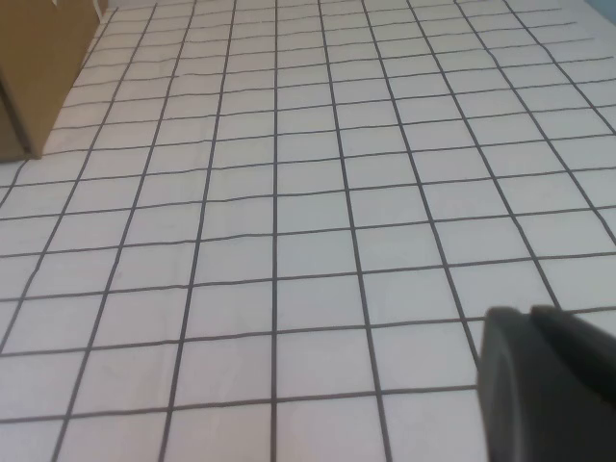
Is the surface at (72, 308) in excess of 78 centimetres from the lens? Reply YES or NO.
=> NO
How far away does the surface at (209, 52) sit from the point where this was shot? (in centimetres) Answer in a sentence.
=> The camera sees the surface at (209, 52) at a depth of 58.4 centimetres.
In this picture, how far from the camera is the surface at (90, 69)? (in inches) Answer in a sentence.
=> The surface at (90, 69) lies at roughly 22.7 inches from the camera.
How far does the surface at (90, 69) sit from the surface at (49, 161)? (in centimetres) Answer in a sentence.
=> The surface at (49, 161) and the surface at (90, 69) sit about 16.5 centimetres from each other.
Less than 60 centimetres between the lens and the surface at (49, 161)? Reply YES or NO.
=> YES
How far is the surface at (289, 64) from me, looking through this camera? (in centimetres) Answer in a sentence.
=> The z-distance from the camera to the surface at (289, 64) is 54.8 centimetres.
